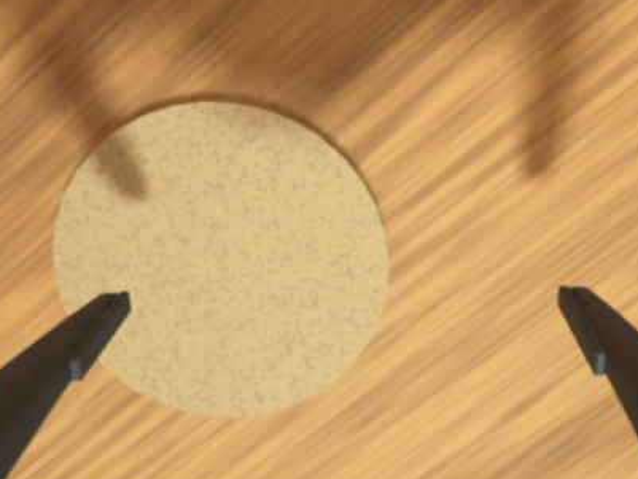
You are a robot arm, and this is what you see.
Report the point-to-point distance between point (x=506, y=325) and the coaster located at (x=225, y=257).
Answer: 3.5 in
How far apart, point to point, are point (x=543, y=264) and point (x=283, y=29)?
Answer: 4.1 in
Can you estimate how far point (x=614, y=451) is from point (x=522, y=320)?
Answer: 2.3 in
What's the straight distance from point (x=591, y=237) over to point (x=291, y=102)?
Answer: 3.9 in
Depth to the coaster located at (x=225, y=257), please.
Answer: 8.3 in
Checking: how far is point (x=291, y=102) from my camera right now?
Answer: 7.8 in
